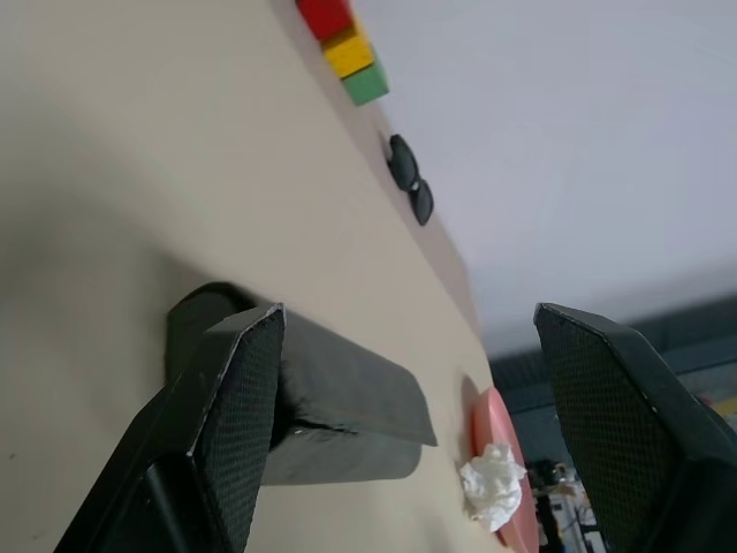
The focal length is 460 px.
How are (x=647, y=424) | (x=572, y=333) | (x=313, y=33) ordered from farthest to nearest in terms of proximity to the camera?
(x=313, y=33) → (x=572, y=333) → (x=647, y=424)

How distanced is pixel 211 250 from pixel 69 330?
2.72 inches

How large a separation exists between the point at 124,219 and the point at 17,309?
0.046 m

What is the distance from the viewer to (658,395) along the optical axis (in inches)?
2.47

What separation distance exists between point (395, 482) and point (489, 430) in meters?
0.241

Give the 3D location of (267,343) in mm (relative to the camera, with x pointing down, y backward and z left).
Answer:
(14, -93, 21)

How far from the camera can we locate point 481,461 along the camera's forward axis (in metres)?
0.433

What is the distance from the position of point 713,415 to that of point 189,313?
0.132m

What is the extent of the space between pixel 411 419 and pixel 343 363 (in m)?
0.062

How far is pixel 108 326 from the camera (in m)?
0.121

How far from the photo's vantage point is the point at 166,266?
0.149 meters

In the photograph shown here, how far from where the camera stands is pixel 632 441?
65mm

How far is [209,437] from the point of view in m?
0.061

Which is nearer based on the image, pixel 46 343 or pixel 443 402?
pixel 46 343

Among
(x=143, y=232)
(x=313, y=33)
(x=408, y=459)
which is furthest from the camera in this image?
(x=313, y=33)

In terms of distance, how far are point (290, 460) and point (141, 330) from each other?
59 mm

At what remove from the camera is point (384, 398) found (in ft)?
0.653

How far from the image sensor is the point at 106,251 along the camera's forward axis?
0.420 feet

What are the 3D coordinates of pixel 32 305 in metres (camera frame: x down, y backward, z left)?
(0.007, -0.104, 0.078)

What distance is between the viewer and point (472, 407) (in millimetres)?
564

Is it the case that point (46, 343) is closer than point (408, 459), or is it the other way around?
point (46, 343)

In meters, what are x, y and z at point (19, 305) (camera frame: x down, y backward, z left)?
(0.006, -0.101, 0.079)
